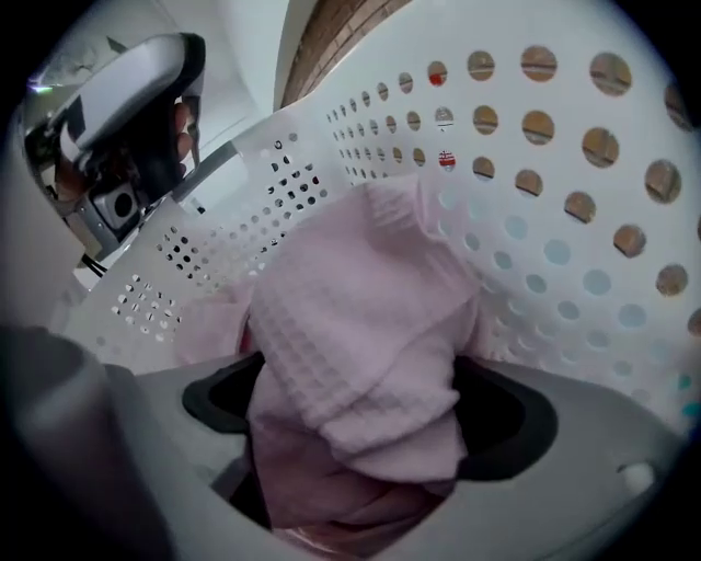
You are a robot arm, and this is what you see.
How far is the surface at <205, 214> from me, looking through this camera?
12.7 cm.
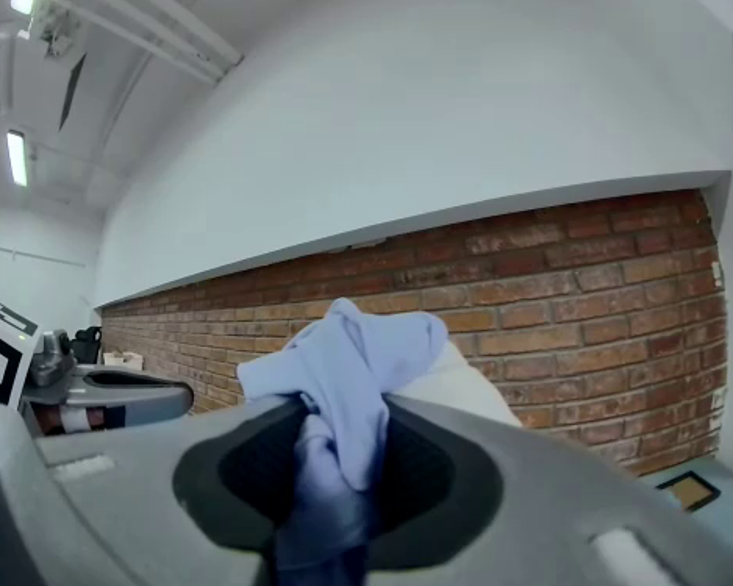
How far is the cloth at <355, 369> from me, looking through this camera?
10.5 cm.
